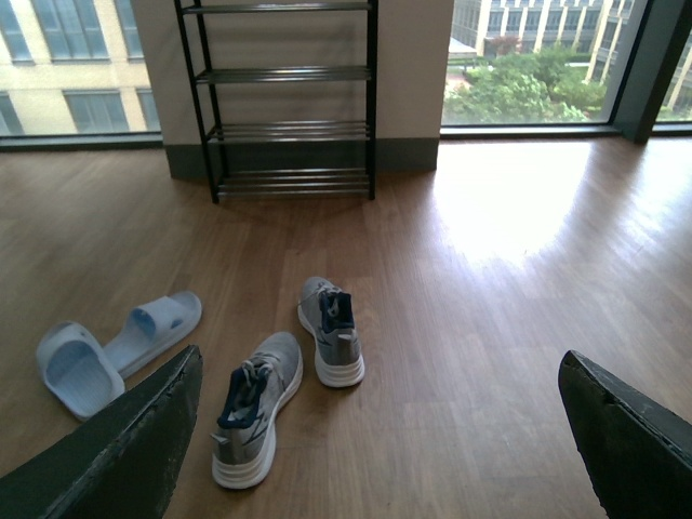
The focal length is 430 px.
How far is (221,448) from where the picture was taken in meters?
0.586

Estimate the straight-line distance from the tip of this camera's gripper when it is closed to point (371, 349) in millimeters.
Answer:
719

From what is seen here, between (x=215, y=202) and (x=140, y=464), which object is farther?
(x=215, y=202)

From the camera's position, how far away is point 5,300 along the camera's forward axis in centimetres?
95.1

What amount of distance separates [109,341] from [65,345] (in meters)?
0.100

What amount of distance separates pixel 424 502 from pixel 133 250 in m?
0.924

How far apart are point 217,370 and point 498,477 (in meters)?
0.489

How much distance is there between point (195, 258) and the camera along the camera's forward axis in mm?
1077

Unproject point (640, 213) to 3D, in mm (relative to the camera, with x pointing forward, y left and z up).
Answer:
(1264, -872, 152)

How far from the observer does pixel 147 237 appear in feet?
3.859

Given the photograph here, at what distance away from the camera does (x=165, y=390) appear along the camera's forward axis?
0.268 feet

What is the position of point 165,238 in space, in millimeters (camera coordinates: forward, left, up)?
(1169, 491, 72)

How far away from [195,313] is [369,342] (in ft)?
1.186

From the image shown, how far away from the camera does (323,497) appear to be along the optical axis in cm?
58.3

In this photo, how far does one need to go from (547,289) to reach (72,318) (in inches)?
40.42

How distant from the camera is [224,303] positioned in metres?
0.928

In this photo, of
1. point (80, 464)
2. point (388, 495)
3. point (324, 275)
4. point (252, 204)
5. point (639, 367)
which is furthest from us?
point (252, 204)

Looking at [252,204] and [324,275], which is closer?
[324,275]

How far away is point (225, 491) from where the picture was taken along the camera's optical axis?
0.596 metres

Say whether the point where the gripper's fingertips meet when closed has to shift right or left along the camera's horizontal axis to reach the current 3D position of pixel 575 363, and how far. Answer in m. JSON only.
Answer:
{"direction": "right", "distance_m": 0.042}

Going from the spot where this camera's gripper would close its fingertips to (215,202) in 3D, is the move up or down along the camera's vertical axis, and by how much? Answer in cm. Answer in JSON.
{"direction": "up", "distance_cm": 21.7}

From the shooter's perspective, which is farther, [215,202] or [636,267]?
[215,202]

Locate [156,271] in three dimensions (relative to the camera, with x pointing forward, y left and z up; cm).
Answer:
(103.3, 45.7, -1.7)

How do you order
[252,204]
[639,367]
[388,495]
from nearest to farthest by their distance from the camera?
[388,495]
[639,367]
[252,204]

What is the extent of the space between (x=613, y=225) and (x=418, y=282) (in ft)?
2.119

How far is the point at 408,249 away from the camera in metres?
1.105

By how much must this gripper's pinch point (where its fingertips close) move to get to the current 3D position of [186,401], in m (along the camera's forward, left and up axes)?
(-0.010, 0.041, -0.006)
